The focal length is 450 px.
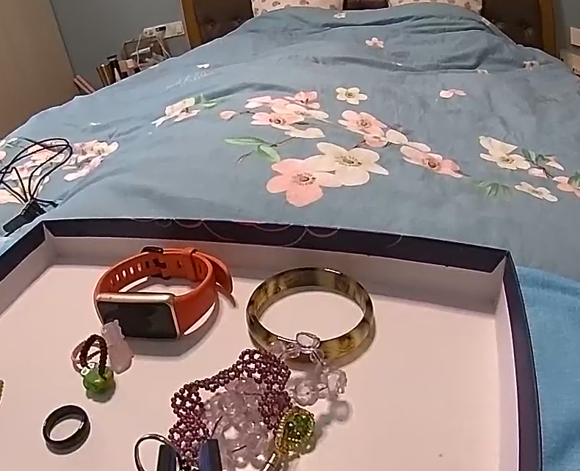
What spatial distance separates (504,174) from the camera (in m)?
0.584

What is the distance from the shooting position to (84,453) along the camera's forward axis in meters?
0.155

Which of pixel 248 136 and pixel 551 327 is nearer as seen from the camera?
pixel 551 327

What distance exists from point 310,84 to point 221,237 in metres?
0.678

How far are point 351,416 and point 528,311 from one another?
4.56 inches

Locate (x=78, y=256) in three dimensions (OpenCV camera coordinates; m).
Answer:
(-0.144, 0.010, 0.286)

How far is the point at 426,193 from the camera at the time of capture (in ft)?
1.565

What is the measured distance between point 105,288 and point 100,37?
274.8 cm

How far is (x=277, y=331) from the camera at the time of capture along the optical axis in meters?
0.214

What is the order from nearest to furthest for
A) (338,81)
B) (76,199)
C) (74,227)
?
(74,227) → (76,199) → (338,81)

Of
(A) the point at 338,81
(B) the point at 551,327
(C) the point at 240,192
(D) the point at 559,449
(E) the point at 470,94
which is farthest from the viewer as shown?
(E) the point at 470,94

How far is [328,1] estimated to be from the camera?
181.7cm

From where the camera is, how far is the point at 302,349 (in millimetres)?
186

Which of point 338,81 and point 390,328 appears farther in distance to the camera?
point 338,81

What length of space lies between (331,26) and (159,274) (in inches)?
66.30

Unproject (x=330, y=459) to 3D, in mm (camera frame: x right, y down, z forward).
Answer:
(18, 81, 153)

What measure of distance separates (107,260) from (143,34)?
247.2 centimetres

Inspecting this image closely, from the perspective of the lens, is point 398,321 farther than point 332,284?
No

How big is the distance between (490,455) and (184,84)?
1.060m

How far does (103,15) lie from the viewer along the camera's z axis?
2.354m

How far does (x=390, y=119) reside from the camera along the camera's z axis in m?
0.756

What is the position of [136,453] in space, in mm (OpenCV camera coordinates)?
(-59, 85, 155)

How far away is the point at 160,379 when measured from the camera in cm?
19.1
